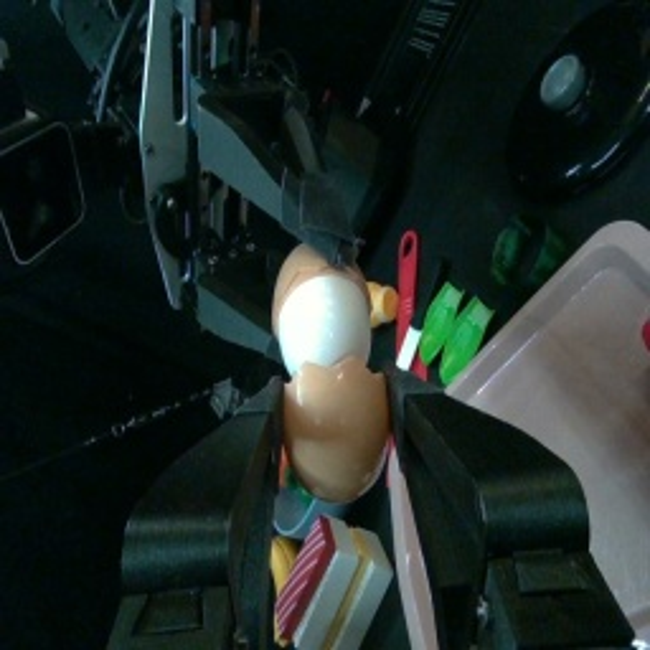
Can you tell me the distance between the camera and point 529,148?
29.8cm

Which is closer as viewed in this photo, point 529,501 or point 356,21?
point 529,501

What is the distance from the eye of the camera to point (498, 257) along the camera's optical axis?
0.288m

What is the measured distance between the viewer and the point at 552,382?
0.811ft

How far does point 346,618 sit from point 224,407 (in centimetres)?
53.6

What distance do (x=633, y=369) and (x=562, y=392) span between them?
3.8cm

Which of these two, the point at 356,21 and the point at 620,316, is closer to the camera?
the point at 620,316

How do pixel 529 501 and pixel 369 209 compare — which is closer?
pixel 529 501

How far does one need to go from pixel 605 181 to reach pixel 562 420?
4.73 inches

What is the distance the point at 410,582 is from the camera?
0.937 feet

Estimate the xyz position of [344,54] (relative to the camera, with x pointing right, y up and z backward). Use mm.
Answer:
(28, 315, -607)

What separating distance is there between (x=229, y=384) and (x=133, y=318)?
0.208m

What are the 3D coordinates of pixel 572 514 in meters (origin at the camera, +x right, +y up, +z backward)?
(0.045, -0.025, -0.072)

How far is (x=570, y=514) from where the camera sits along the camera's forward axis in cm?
7.2

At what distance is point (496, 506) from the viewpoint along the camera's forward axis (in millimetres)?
72

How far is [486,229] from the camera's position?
0.333 m

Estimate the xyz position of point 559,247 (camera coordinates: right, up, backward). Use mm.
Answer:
(155, 40, -262)

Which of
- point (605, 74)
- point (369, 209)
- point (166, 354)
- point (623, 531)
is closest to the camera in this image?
point (623, 531)

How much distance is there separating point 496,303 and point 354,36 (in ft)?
1.465

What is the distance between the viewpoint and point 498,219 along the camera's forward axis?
0.323 meters

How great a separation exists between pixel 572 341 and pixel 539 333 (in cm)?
2.3

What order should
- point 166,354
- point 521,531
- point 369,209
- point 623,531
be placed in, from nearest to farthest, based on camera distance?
point 521,531 < point 623,531 < point 369,209 < point 166,354

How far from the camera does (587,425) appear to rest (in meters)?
0.222
